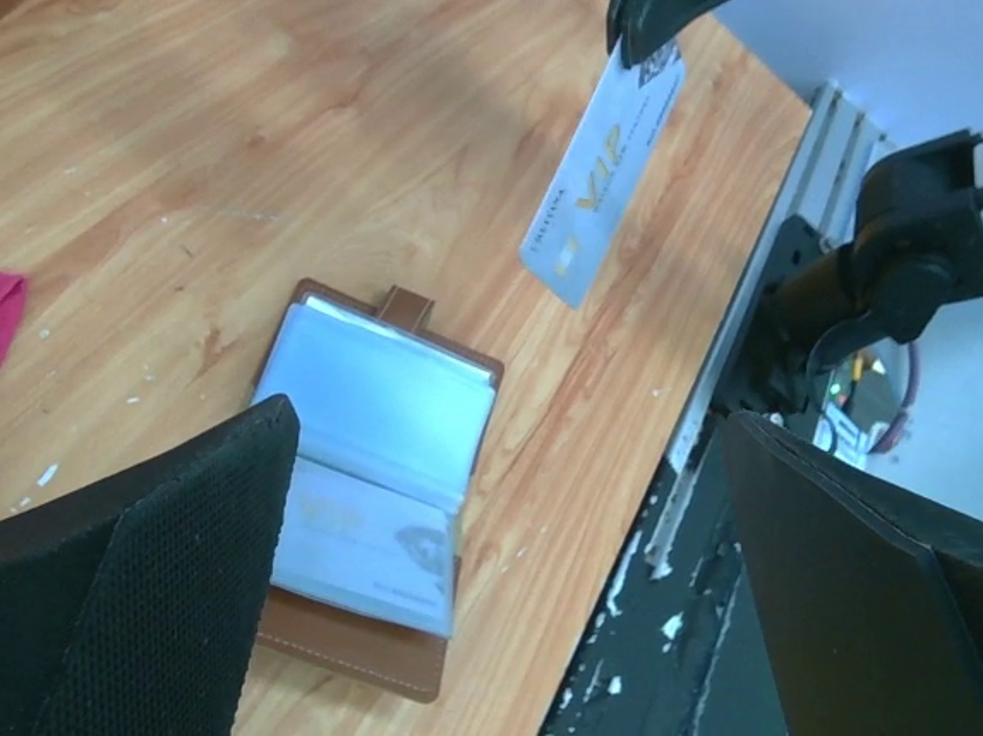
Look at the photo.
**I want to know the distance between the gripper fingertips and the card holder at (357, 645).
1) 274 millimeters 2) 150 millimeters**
2

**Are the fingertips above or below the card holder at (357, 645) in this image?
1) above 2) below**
1

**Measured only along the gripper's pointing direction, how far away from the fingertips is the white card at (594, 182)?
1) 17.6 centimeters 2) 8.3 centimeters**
2

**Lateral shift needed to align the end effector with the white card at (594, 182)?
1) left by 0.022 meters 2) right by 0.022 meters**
2

